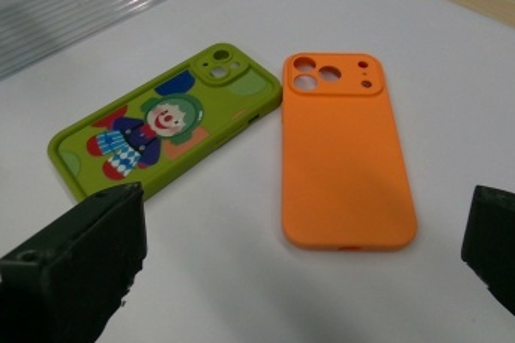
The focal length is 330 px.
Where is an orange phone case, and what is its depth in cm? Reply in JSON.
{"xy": [346, 196], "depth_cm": 18.6}
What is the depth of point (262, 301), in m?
0.168
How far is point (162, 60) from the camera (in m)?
0.268
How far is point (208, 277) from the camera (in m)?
0.175
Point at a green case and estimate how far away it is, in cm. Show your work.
Position in the image: (153, 134)
Edges: (67, 185), (267, 72)
Size in pixels = √((267 − 67)² + (185 − 72)²) = 230 px
True size ≈ 14.9 cm
Depth = focal length × true size / size in pixels = 330 × 14.9 / 230 = 21.4 cm
